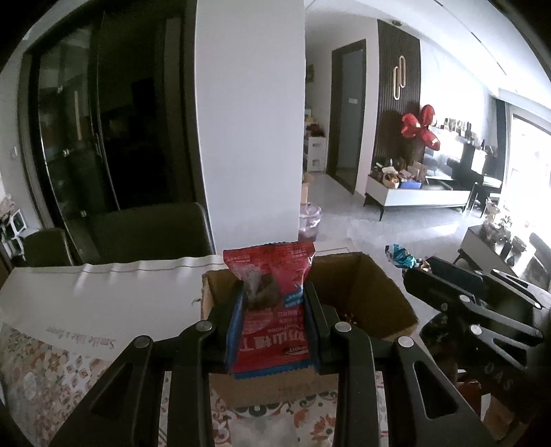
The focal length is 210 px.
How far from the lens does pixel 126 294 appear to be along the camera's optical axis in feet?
1.295

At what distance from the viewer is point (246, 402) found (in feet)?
0.674

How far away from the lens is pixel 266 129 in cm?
106.6

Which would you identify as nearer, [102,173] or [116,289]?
[116,289]

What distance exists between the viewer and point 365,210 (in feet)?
7.515

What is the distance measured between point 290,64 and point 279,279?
47.61 inches

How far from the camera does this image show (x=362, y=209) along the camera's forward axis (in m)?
2.292

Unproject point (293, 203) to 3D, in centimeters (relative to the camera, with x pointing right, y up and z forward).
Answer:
(13.3, 20.1, 136.5)

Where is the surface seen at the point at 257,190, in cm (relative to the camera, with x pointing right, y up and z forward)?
(-9.7, 26.1, 126.1)

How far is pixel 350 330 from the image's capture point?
0.242 feet

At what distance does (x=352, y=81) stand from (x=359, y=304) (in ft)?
9.846

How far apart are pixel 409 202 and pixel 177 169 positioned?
89.71 inches

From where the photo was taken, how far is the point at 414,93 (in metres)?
1.631

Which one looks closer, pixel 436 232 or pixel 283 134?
pixel 283 134

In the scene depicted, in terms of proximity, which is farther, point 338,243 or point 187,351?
point 338,243

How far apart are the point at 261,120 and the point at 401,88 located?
1.852 m

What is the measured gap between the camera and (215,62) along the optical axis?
79.2cm

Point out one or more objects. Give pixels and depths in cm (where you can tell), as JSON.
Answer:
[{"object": "white runner", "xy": [103, 296], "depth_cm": 37.8}, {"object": "floral-patterned cloth", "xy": [45, 375]}, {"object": "red snack packet", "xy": [272, 303], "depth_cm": 11.4}, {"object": "white pillar", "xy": [251, 138], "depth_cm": 107.7}, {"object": "open cardboard box", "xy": [379, 296], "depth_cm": 26.0}, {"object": "candy", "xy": [399, 256], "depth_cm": 11.9}]
